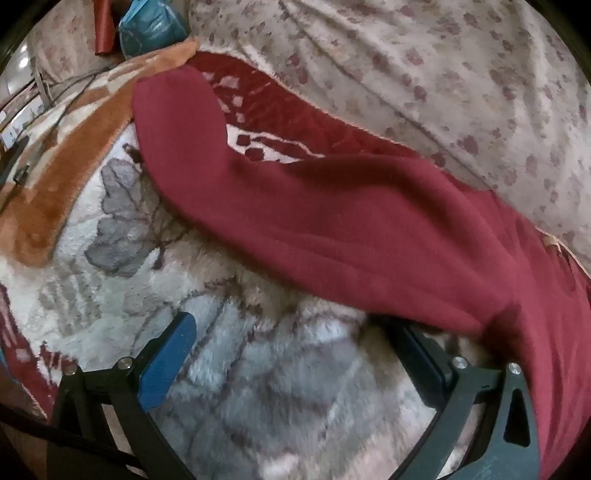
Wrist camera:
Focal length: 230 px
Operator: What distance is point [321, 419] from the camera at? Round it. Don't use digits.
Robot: seven centimetres
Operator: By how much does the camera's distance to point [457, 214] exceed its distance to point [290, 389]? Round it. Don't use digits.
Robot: three centimetres
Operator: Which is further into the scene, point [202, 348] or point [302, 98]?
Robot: point [302, 98]
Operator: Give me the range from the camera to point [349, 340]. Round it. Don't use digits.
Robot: ten centimetres
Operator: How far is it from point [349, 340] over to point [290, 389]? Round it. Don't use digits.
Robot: four centimetres
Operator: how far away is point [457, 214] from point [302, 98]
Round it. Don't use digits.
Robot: twenty-seven centimetres
